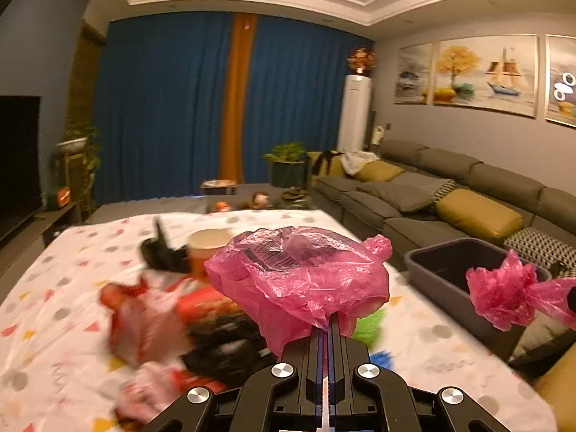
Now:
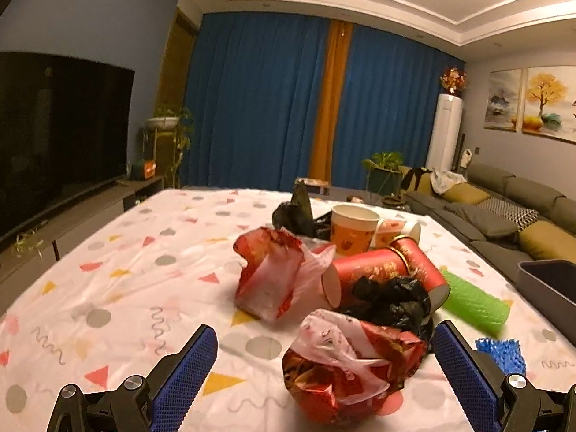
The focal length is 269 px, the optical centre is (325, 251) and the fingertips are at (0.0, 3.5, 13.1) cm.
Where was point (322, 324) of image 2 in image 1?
[144, 380]
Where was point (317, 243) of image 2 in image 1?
[175, 277]
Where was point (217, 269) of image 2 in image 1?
[99, 316]
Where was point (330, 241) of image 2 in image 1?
[189, 272]
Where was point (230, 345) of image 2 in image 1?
[107, 391]
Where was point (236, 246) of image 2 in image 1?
[101, 298]
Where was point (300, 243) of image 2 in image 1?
[145, 291]
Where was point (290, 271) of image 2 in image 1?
[139, 319]
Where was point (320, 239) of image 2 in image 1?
[180, 272]
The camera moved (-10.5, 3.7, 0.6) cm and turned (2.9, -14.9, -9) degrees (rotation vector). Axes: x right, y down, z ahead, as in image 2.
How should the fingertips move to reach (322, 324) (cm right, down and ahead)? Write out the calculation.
In image 1: (144, 380)
Lens distortion: too large to triangulate
Estimated depth ≈ 17.5 cm
Right of the camera ≈ -0.2 cm
Down from the camera ≈ 4.9 cm
Offset = (right, down, depth) - fingertips = (-0.2, 4.9, 17.5) - (0.0, 3.5, 13.1) = (-0.2, 1.4, 4.4) cm
Is that point where the fingertips would close? no
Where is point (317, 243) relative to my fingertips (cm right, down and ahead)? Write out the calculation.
In image 1: (175, 277)
Lens distortion: too large to triangulate
Estimated depth ≈ 34.9 cm
Right of the camera = (x - centre x) × depth / focal length = (317 - 325) × 34.9 / 269 = -1.0 cm
Down from the camera = (y - centre y) × depth / focal length = (243 - 251) × 34.9 / 269 = -1.0 cm
Offset = (right, down, depth) - fingertips = (-1.0, -1.0, 34.9) - (0.0, 3.5, 13.1) = (-1.0, -4.5, 21.8) cm
Is that point where the fingertips would close? no
